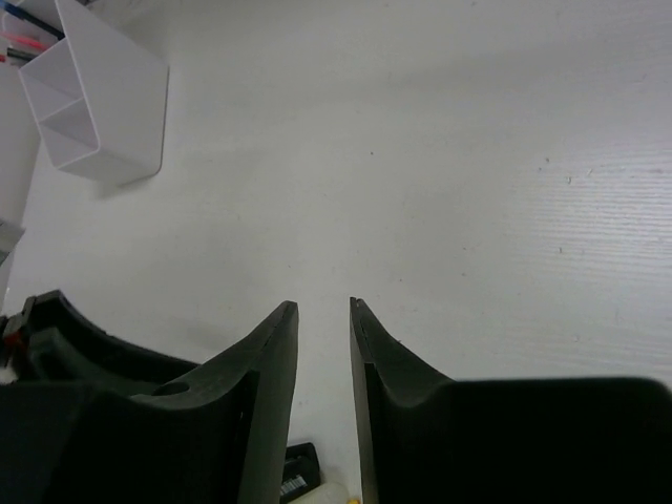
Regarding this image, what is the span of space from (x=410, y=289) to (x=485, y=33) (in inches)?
7.65

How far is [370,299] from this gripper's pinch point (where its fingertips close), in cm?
16.4

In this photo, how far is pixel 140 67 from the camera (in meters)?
0.455

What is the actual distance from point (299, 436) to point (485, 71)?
0.304 metres

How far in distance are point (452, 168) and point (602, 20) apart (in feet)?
0.420

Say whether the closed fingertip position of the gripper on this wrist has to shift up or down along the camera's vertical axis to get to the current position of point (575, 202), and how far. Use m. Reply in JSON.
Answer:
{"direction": "up", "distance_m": 0.052}

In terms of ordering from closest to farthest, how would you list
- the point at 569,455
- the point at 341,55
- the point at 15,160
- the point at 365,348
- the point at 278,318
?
the point at 569,455, the point at 365,348, the point at 278,318, the point at 341,55, the point at 15,160

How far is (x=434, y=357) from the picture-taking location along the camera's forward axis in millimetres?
279

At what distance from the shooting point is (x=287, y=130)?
0.381m

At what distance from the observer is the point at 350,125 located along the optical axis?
0.346 m

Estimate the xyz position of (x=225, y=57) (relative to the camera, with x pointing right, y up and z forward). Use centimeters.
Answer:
(-12.2, 21.4, 44.5)

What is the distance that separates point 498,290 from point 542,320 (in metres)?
0.031

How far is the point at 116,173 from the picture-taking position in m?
0.459

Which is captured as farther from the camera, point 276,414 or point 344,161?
point 344,161

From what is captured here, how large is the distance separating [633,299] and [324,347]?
20.4 cm

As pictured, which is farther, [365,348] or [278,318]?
[278,318]

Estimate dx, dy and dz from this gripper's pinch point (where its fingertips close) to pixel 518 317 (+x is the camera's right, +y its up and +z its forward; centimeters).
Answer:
(11.7, -2.0, 10.8)

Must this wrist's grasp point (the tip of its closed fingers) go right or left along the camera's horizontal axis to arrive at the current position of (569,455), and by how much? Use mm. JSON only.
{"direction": "right", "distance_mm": 22}

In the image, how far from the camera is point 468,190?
286mm

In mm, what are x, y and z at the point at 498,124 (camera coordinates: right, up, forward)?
(110, 90, 283)

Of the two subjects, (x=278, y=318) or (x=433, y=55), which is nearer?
(x=278, y=318)

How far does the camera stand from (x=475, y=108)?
0.293 m

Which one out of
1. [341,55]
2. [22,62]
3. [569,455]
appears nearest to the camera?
[569,455]

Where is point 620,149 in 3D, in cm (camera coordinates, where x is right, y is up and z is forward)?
(16.8, 6.3, 24.4)

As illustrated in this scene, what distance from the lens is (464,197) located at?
0.287 metres

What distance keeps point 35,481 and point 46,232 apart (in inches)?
26.62

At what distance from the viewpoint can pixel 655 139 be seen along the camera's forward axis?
0.236 metres
